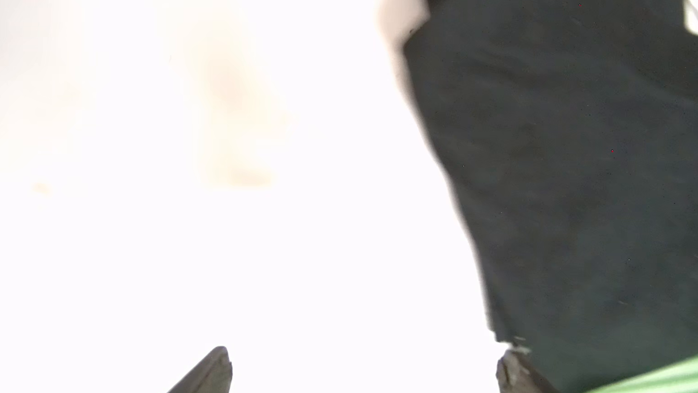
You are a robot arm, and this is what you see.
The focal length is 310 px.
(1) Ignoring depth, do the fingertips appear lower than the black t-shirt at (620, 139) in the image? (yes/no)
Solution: Yes.
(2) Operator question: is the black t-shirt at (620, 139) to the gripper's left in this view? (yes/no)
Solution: No.
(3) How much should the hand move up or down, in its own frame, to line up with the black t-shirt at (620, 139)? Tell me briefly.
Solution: The gripper should go 0.040 m up.
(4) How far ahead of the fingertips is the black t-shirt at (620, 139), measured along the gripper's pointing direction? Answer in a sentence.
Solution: The axial distance from the jaws to the black t-shirt at (620, 139) is 0.084 m.
